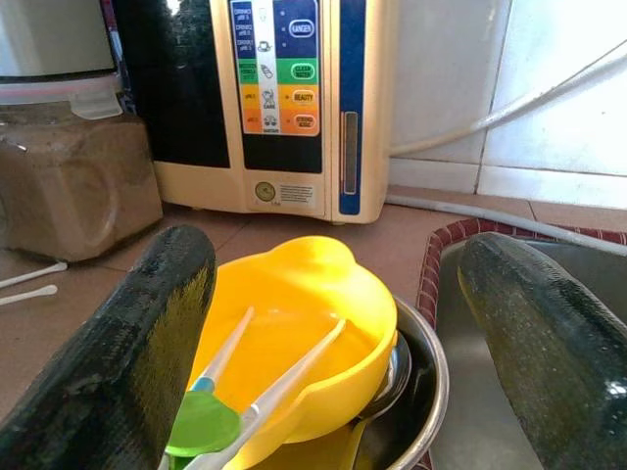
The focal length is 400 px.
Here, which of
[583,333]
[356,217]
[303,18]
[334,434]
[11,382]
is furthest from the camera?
[356,217]

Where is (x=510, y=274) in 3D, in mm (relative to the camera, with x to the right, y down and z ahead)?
(39, 8, 79)

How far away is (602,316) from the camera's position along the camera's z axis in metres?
0.06

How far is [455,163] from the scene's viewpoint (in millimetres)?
465

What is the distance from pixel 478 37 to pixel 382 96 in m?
0.18

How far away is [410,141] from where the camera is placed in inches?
18.45

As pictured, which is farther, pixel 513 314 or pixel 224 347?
pixel 224 347

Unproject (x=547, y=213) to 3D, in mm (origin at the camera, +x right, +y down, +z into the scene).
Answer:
(249, -21, 423)

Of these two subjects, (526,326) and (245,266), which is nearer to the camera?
(526,326)

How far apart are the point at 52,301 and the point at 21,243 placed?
7.3 centimetres

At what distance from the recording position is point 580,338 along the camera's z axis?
62 millimetres

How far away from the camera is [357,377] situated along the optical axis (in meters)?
0.16

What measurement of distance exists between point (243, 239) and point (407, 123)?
9.39 inches

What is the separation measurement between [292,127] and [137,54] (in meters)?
0.15

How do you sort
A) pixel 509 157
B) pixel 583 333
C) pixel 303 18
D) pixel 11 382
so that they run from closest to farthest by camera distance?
pixel 583 333, pixel 11 382, pixel 303 18, pixel 509 157

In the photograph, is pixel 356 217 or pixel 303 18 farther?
pixel 356 217

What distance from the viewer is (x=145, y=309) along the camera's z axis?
0.07 meters

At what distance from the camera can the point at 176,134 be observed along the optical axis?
36.1 cm

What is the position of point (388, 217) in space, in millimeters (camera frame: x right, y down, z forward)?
(75, -17, 414)

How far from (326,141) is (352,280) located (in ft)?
0.47

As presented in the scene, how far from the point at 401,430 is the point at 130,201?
291 mm

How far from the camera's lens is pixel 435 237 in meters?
0.38

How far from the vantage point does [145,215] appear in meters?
0.37
